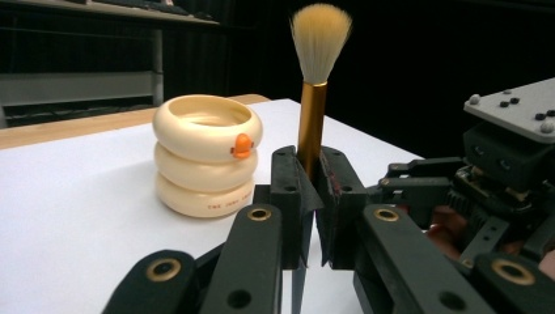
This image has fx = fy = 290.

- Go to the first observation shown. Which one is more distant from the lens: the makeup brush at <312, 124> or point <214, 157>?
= point <214, 157>
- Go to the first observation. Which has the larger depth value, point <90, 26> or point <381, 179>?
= point <90, 26>
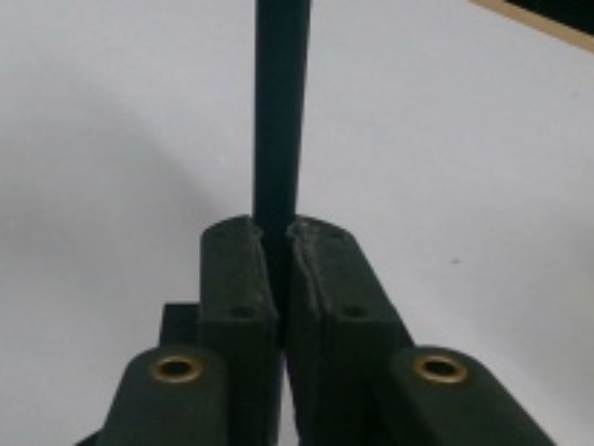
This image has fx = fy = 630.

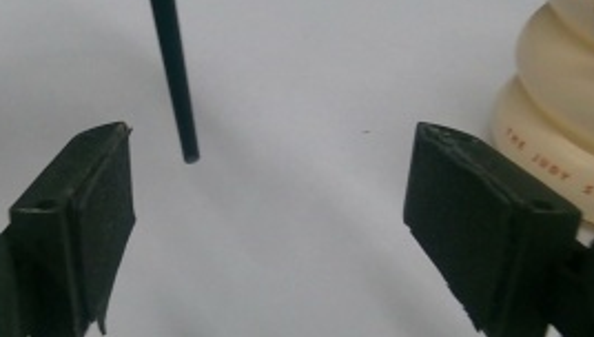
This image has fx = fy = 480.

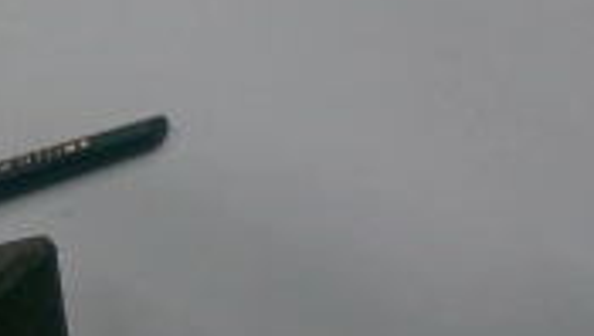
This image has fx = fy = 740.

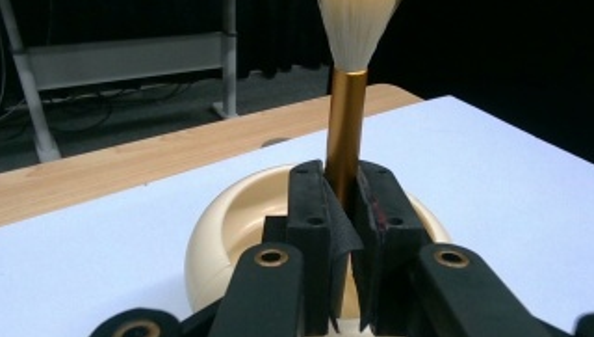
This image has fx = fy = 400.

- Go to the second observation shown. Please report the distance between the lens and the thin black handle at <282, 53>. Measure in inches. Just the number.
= 3.2
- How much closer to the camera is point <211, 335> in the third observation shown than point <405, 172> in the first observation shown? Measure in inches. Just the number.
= 2.8
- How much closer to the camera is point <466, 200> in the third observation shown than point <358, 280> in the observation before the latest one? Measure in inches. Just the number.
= 1.7
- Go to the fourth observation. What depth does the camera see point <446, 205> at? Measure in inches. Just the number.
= 5.7
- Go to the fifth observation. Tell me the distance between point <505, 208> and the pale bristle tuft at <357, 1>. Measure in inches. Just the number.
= 12.1
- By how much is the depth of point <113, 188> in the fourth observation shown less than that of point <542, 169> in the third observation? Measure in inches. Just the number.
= 2.2
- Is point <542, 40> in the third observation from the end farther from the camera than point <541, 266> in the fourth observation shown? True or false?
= true
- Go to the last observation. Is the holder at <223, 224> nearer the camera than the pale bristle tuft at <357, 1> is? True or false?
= false
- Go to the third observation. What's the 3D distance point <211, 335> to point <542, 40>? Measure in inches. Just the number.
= 6.3
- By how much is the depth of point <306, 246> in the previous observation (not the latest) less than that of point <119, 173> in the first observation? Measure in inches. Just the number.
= 7.4
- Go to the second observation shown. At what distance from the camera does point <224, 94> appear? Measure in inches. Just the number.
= 12.8
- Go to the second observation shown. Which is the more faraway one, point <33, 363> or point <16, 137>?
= point <16, 137>
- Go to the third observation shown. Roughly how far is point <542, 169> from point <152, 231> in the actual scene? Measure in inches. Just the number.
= 6.0
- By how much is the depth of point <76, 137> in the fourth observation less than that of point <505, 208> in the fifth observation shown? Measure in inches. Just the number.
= 7.4
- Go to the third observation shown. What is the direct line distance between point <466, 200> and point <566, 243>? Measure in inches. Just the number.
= 0.6
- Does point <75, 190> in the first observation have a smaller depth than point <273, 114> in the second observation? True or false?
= false
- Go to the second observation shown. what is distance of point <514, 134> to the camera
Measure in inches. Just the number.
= 13.1
